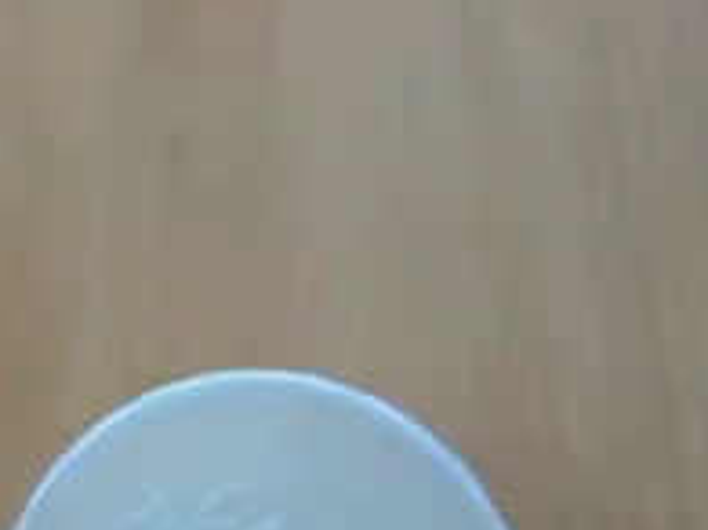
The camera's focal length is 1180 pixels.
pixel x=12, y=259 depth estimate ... 18.0 centimeters
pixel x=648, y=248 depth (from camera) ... 16.6 centimeters
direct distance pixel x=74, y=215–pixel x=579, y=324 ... 7.6 centimeters
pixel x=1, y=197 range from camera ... 18.3 centimeters
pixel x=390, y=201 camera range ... 17.3 centimeters
